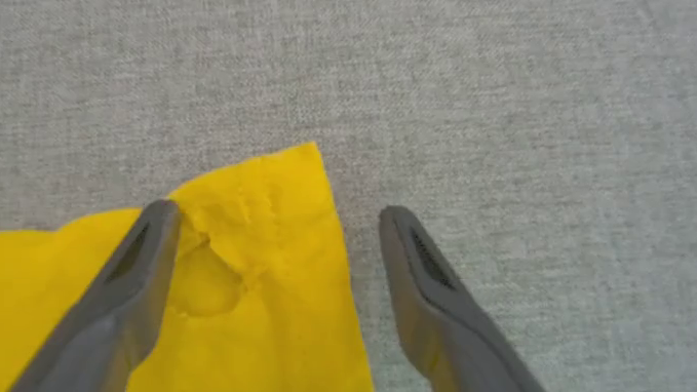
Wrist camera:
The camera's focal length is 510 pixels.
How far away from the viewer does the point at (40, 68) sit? 4.5 in
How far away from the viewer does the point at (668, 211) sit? 4.8 in
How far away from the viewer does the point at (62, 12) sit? 4.7 in
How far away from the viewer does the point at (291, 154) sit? 4.5 in
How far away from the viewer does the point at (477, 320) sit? 3.2 in
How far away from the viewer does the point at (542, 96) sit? 5.0 in
